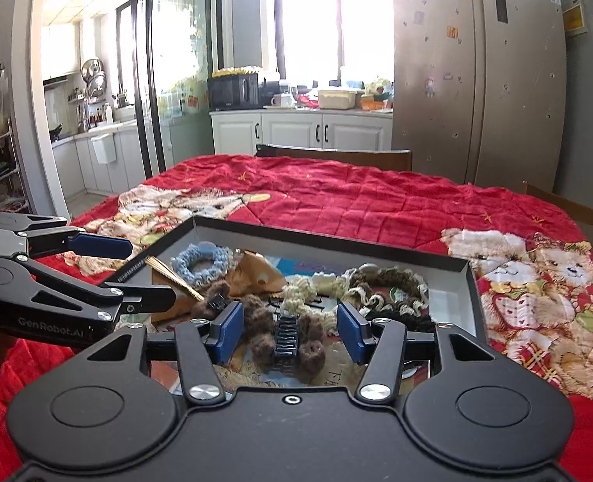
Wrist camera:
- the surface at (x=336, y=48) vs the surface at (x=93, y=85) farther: surface at (x=93, y=85)
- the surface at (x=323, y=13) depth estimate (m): 1.7
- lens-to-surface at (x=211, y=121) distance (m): 2.2
